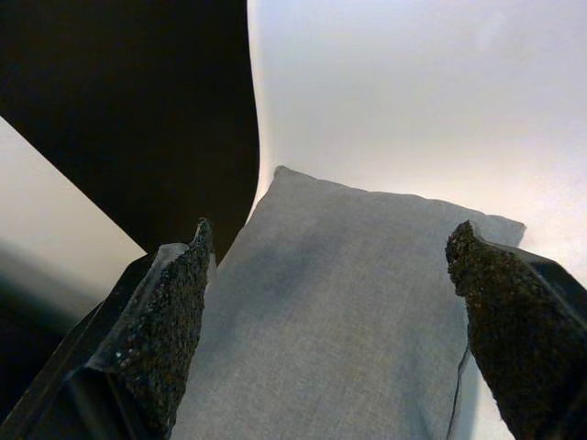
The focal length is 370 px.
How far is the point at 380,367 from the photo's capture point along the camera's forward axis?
0.267 m

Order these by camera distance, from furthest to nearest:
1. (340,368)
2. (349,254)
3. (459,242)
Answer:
(349,254), (340,368), (459,242)

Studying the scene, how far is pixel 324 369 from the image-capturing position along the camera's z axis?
267mm

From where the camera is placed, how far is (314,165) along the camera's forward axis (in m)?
0.437

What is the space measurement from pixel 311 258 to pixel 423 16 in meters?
0.232

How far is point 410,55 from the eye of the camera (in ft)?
1.112

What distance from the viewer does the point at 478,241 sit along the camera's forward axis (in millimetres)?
93

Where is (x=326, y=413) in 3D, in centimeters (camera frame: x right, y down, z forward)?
(2.2, 13.3, 24.8)

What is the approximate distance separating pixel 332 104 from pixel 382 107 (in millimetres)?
52

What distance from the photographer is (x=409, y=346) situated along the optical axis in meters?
0.278

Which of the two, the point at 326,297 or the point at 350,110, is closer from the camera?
the point at 326,297

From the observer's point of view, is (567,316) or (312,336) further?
(312,336)

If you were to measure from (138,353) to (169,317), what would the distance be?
0.40 inches

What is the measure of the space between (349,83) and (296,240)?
0.166 m

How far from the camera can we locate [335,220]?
14.61 inches

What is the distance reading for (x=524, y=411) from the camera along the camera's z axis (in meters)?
0.072

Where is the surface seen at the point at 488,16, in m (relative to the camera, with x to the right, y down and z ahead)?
(0.156, -0.159, 0.297)

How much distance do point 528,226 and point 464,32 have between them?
0.188 m

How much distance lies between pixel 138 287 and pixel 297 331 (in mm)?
232

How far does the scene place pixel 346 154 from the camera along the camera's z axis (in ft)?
1.366

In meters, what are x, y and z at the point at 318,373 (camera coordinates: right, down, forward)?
(0.018, 0.113, 0.266)

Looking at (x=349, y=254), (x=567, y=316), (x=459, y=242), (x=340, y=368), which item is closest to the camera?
(x=567, y=316)
